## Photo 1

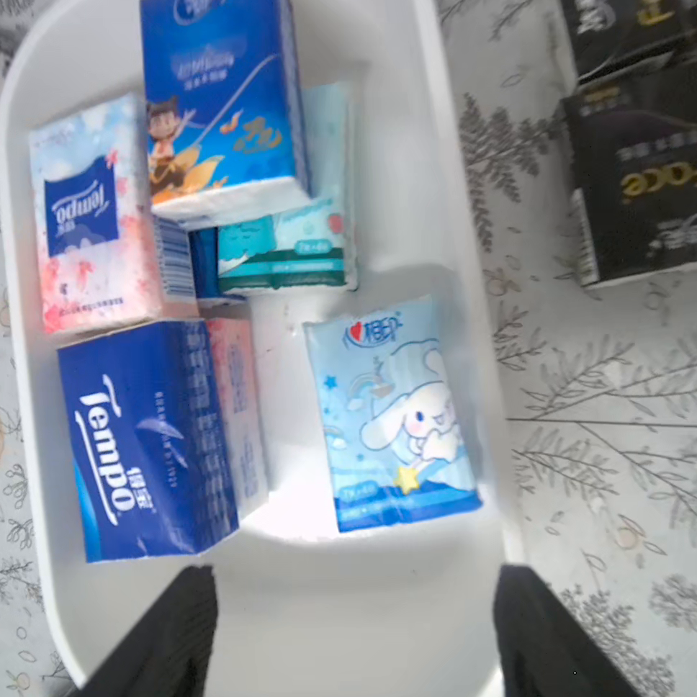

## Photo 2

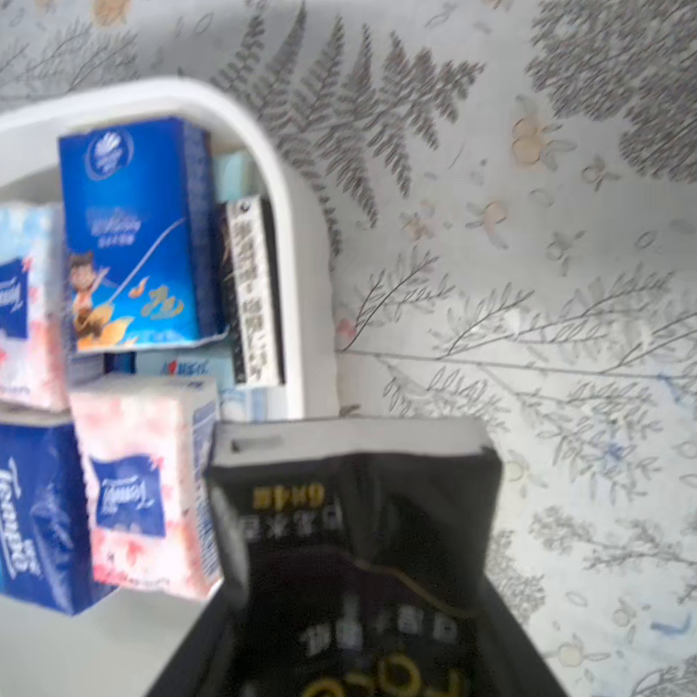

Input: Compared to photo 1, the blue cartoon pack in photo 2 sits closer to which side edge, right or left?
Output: left
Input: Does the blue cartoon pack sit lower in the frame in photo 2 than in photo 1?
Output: no
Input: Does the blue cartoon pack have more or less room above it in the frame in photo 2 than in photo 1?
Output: less
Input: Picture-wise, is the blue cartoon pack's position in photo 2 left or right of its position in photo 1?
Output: left
